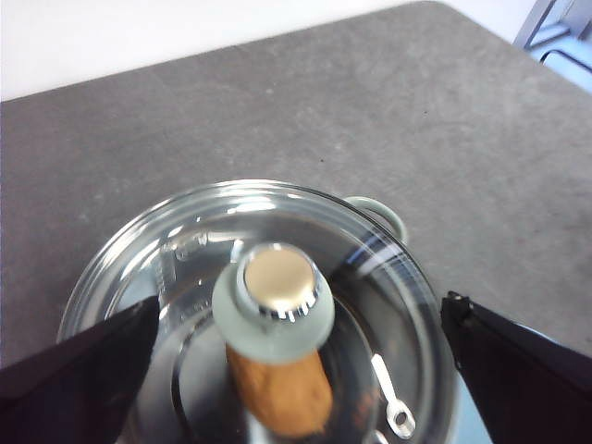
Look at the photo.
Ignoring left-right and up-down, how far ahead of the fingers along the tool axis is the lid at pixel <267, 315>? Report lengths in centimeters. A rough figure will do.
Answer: Approximately 7 centimeters.
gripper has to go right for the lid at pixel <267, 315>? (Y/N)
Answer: N
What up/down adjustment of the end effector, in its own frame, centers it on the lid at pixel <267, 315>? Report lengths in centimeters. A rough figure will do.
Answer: You'd move 5 centimeters down.
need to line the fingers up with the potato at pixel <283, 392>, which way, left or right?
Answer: That's left.
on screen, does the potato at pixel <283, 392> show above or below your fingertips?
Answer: The potato at pixel <283, 392> appears below the fingertips in the photo.
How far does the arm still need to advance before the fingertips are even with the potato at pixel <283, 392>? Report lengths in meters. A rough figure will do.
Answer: About 0.11 meters.
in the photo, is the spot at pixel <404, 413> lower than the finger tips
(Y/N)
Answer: Y.
